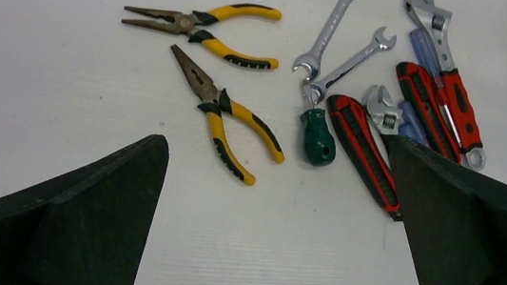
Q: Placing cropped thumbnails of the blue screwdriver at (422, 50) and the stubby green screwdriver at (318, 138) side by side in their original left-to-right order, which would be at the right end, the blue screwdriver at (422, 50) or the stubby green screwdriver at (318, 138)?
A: the blue screwdriver
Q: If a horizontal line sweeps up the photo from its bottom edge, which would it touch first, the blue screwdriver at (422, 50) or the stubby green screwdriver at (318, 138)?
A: the stubby green screwdriver
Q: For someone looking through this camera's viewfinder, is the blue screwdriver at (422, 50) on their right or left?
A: right
